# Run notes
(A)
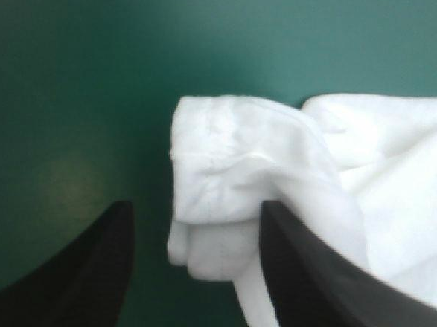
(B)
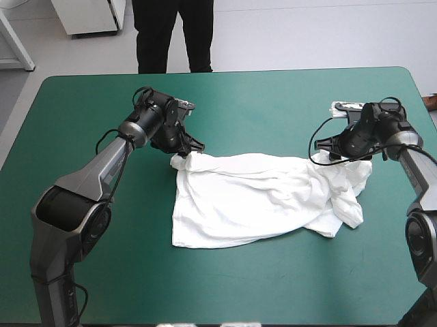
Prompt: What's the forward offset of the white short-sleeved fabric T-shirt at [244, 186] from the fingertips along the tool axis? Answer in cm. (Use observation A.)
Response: around 0.8 cm

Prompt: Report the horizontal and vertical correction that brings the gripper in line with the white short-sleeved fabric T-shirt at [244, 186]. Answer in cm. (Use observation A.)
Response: 1.5 cm to the right / 1.1 cm up

